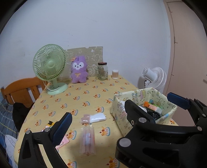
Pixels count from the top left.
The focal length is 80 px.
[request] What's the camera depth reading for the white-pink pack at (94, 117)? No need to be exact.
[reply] 0.29 metres
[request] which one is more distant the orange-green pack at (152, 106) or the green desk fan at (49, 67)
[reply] the green desk fan
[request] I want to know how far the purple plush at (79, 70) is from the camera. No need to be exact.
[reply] 0.58 metres
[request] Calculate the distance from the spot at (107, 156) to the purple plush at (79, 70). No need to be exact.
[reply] 0.57 metres
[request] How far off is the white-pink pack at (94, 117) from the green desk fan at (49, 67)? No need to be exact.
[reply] 0.35 metres
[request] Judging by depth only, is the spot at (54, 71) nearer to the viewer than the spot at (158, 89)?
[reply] yes
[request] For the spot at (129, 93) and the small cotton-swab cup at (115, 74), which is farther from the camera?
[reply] the small cotton-swab cup at (115, 74)
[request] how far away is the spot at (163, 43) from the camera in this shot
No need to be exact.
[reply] 0.74 metres
